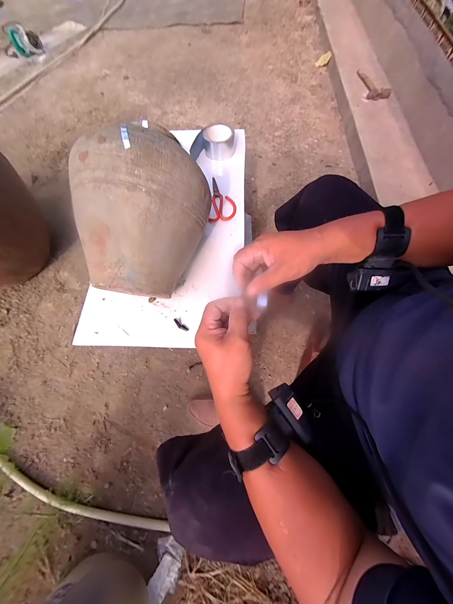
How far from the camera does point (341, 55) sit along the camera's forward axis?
1.271 meters

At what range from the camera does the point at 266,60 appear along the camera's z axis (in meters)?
1.364

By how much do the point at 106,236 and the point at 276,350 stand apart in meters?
0.661

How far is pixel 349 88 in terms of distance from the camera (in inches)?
46.39

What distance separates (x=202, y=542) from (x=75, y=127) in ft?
6.138

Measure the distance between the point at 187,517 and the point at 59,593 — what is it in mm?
562

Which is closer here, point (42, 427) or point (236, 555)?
point (236, 555)

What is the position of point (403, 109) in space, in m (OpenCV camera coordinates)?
(0.886, -0.965, 1.038)

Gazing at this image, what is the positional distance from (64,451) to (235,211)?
924 mm

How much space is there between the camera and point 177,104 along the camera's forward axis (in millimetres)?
1326

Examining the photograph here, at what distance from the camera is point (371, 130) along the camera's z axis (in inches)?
40.14

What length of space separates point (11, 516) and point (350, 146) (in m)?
2.004

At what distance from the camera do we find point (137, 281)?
343mm

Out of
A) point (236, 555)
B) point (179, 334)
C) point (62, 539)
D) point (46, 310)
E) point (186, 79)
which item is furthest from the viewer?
point (186, 79)

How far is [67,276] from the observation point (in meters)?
0.909

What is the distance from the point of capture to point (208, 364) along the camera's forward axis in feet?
0.859

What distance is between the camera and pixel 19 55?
1530 mm

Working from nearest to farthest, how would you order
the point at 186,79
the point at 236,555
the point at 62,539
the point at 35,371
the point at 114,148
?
the point at 236,555 < the point at 114,148 < the point at 62,539 < the point at 35,371 < the point at 186,79

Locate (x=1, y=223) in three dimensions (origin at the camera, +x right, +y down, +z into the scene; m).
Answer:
(-0.732, -0.254, 0.674)

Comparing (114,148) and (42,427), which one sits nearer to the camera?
(114,148)

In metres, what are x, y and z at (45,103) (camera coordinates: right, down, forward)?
(-1.193, -1.310, 1.370)

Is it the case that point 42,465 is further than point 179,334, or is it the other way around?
point 42,465

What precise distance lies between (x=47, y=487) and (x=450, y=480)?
96.5cm
